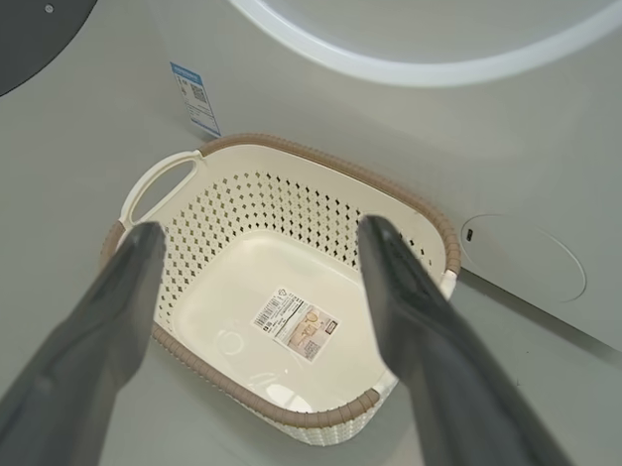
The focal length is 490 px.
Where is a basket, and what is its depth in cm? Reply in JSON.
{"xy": [265, 326], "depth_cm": 50.7}
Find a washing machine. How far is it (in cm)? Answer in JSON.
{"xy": [547, 9], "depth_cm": 28.8}
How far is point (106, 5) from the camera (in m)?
1.11
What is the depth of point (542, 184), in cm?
35.2
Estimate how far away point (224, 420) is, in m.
0.46
